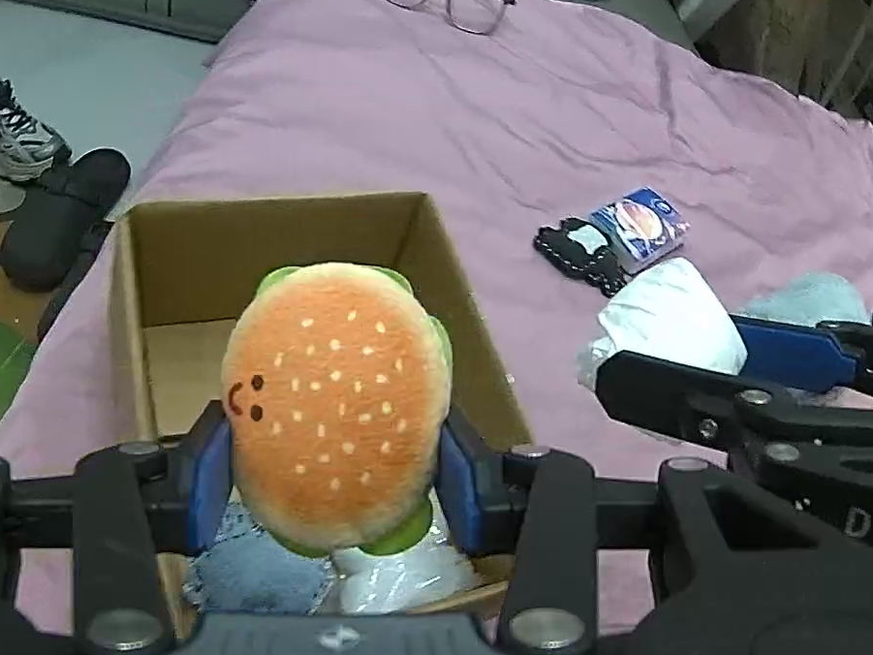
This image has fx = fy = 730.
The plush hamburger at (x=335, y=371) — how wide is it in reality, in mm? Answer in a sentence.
The plush hamburger at (x=335, y=371) is roughly 42 millimetres across.

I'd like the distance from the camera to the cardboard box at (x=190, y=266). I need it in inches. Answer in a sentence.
From the lens, the cardboard box at (x=190, y=266) is about 14 inches away.

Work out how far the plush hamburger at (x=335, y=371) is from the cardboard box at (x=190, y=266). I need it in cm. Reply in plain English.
Straight-line distance, the plush hamburger at (x=335, y=371) to the cardboard box at (x=190, y=266): 25 centimetres.

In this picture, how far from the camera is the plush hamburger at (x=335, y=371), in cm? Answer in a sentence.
The range from the camera to the plush hamburger at (x=335, y=371) is 13 centimetres.

